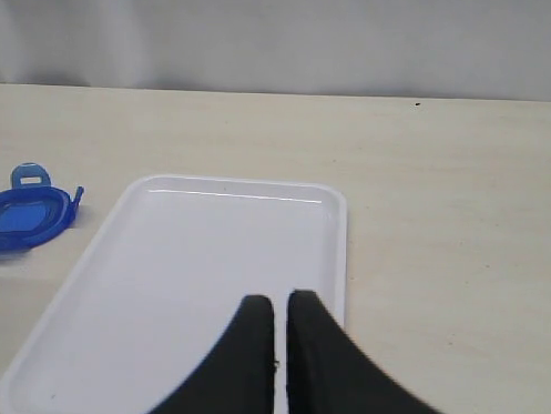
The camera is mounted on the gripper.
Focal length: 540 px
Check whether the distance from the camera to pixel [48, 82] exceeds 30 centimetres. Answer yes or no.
yes
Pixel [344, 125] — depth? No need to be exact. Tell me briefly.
Close to 63 centimetres.
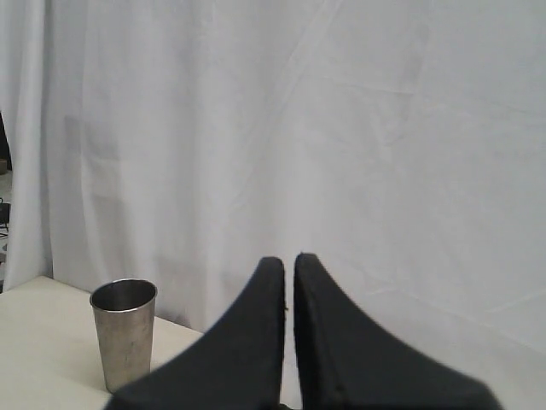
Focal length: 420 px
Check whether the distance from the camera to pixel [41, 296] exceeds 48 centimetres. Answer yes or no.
yes
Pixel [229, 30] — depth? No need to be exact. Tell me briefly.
Close to 63 centimetres.
